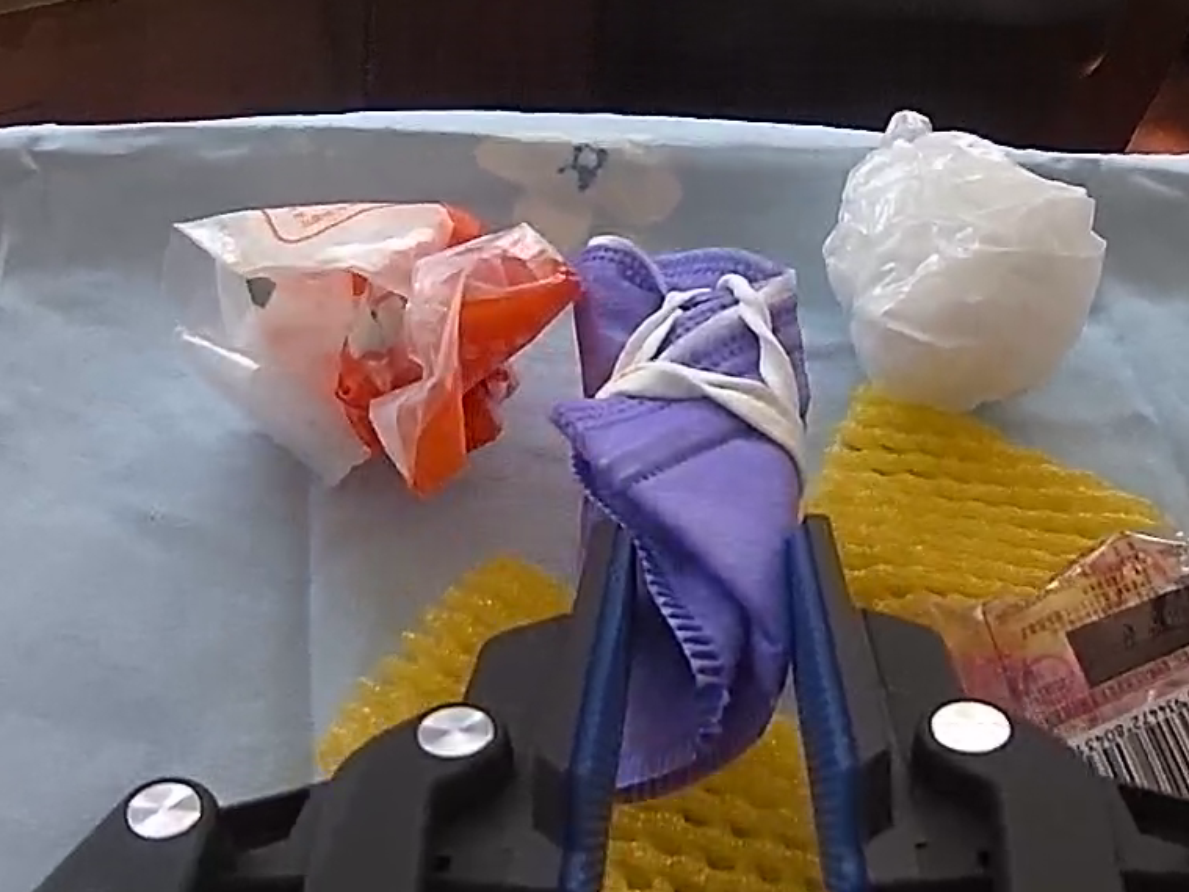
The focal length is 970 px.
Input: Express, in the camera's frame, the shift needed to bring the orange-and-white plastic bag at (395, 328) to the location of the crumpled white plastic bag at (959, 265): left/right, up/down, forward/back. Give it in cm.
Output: Right: 10.5 cm, up: 1.2 cm and forward: 3.7 cm
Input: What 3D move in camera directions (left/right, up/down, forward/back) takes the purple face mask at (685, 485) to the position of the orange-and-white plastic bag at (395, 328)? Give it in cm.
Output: Left: 5.0 cm, up: 2.0 cm and forward: 3.2 cm
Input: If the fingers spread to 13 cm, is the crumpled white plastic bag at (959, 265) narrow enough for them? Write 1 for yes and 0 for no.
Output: 1
